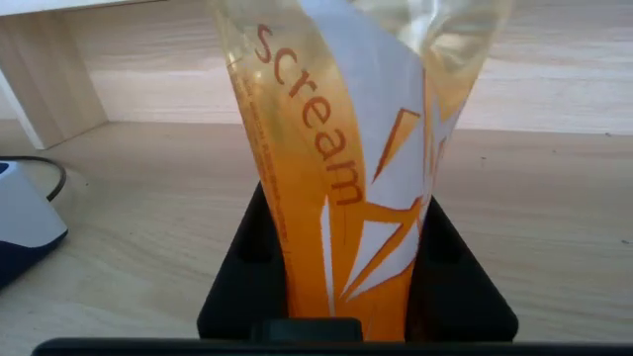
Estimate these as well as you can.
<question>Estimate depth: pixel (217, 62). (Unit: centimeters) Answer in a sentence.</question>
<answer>Measured from the camera, pixel (217, 62) is 37 cm away.</answer>
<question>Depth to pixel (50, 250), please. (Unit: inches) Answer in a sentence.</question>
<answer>In camera coordinates, pixel (50, 250) has a depth of 9 in.</answer>
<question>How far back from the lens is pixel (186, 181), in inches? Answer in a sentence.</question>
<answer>From the lens, pixel (186, 181) is about 12 in away.</answer>
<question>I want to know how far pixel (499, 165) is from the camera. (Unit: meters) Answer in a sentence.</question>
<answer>Measured from the camera, pixel (499, 165) is 0.27 m away.</answer>
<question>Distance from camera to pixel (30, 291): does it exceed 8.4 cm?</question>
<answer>yes</answer>
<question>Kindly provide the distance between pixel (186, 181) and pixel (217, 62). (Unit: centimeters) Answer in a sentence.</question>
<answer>distance from pixel (186, 181) to pixel (217, 62) is roughly 16 cm</answer>
